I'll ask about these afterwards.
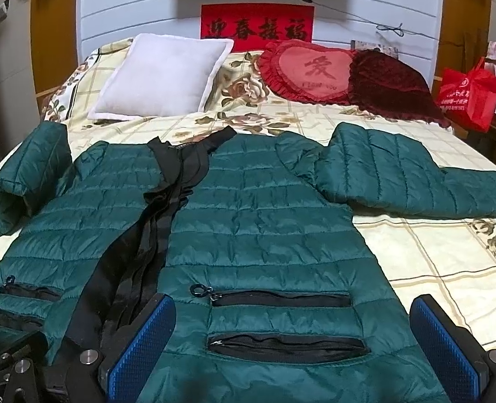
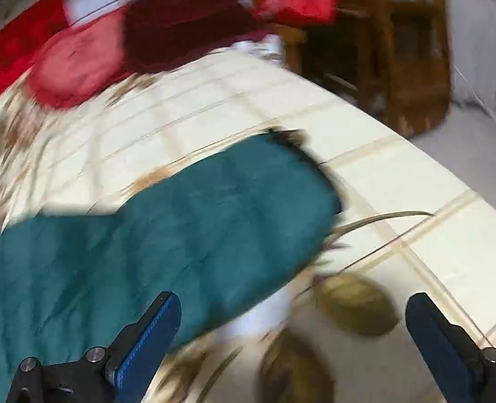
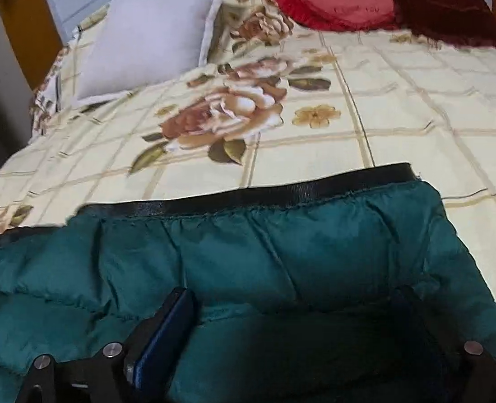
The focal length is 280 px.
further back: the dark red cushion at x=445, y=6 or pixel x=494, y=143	dark red cushion at x=445, y=6
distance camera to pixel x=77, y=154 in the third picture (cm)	43.9
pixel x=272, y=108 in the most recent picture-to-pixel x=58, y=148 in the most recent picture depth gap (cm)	16.4
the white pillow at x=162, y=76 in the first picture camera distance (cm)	81.8
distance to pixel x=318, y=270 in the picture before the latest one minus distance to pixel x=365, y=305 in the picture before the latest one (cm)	2.5
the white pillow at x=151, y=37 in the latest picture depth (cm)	57.8
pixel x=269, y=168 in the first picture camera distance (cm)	41.5
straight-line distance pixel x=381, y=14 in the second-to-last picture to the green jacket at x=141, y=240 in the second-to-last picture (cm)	82.2
